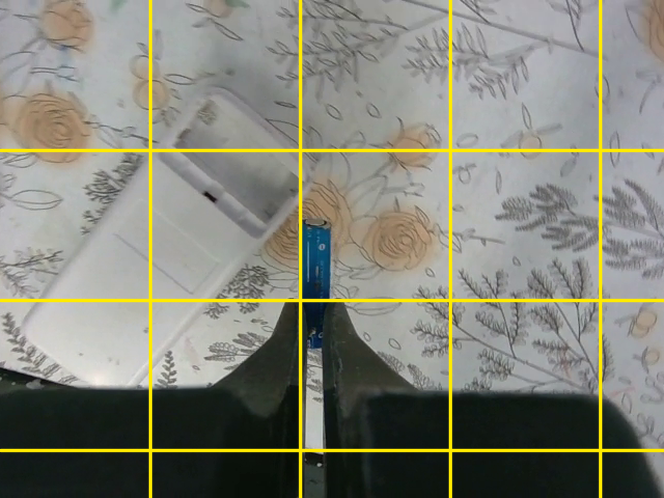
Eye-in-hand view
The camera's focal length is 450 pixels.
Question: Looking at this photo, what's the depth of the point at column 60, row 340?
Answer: The point at column 60, row 340 sits about 18.0 centimeters away.

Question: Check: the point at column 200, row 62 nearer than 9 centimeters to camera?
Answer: no

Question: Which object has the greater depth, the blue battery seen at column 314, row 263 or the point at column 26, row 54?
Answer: Farther: the point at column 26, row 54

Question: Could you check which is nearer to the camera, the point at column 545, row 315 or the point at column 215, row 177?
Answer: Going with the point at column 215, row 177.

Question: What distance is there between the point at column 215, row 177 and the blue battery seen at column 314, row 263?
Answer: 6.2 centimeters or so.

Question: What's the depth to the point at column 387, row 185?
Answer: Roughly 18.5 centimeters.

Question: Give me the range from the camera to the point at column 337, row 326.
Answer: 11.7 centimeters or so.

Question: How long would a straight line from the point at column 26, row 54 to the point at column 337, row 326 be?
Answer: Looks like 15.9 centimeters.

